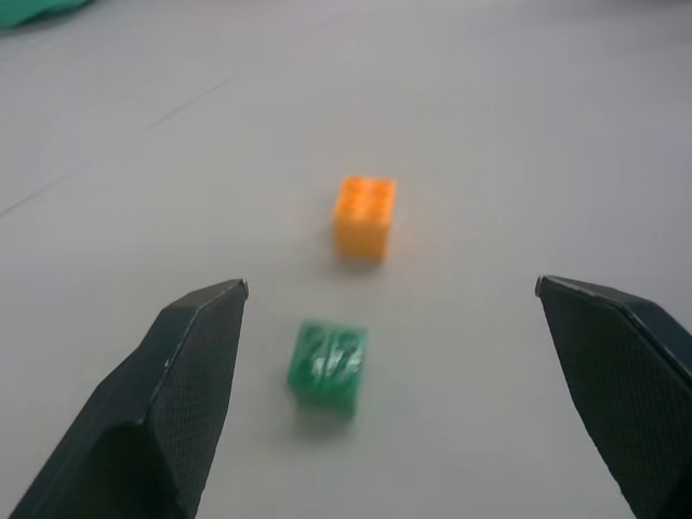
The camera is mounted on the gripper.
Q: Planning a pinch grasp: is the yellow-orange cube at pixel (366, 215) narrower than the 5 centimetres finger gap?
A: Yep.
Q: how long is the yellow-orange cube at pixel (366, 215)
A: About 4.8 centimetres.
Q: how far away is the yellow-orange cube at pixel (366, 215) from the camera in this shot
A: About 22.8 centimetres.
